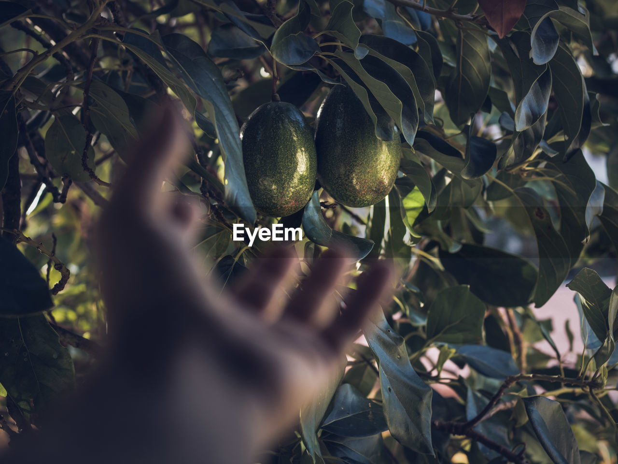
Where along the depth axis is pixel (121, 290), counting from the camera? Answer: Approx. 32.2 cm.
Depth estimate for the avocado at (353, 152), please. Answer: Approx. 50.7 cm.
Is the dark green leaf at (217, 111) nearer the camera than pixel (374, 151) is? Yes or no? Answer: Yes.
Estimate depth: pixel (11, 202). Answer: Approx. 56.2 cm.
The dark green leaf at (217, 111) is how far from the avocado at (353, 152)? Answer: Approx. 13.7 cm.
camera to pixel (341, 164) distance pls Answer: Approx. 51.5 cm.
